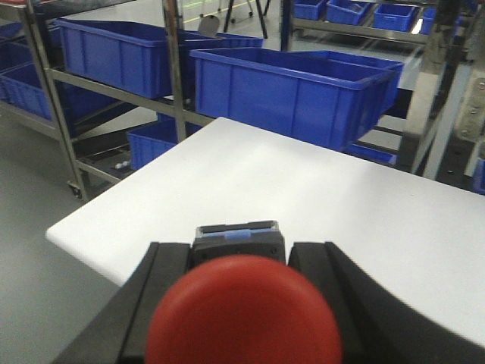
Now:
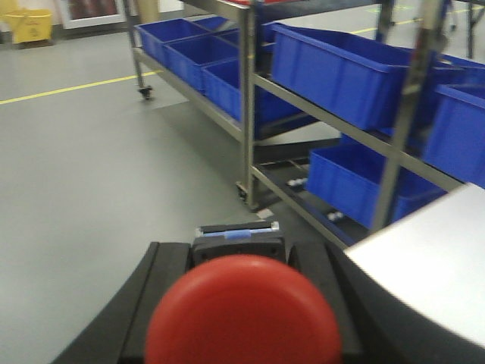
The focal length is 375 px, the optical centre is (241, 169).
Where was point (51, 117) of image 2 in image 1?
out of view
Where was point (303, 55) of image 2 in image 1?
[87, 43]
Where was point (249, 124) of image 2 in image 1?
[60, 119]
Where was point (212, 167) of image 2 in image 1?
[40, 175]
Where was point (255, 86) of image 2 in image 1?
[54, 81]
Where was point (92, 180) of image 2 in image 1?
out of view
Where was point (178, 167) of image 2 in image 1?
[0, 183]
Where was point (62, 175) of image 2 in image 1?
out of view
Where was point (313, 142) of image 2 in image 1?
[134, 127]
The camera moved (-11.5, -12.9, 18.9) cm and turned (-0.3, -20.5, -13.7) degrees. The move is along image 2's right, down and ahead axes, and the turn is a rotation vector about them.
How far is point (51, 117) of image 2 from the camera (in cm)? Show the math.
Same point in image 1: out of view, so can't triangulate
Estimated depth ≈ 257.6 cm
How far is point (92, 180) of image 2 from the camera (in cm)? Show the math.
Same point in image 1: out of view, so can't triangulate
Estimated depth ≈ 196.8 cm
